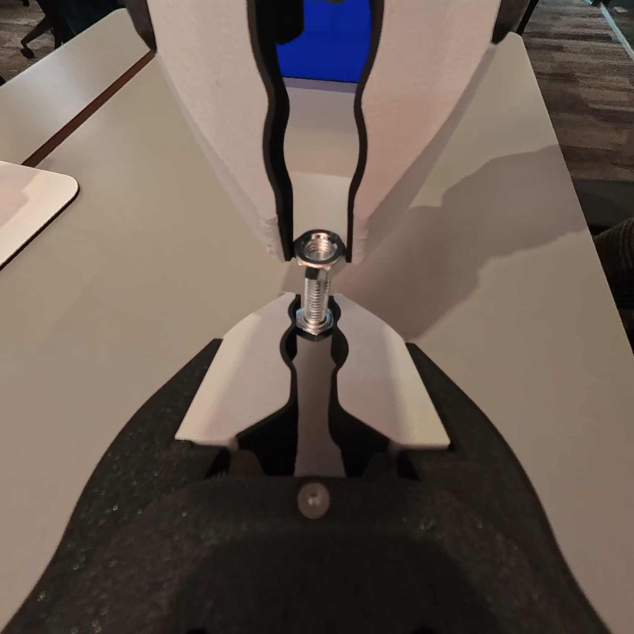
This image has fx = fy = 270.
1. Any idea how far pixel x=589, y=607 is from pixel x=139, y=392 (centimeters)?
21.8 cm
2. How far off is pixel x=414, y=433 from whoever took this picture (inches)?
2.6 in
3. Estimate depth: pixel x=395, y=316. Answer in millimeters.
209 mm
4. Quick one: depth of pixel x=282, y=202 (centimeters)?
7.2 cm
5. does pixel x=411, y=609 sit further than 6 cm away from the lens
No
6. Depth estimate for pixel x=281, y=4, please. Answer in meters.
0.072 m
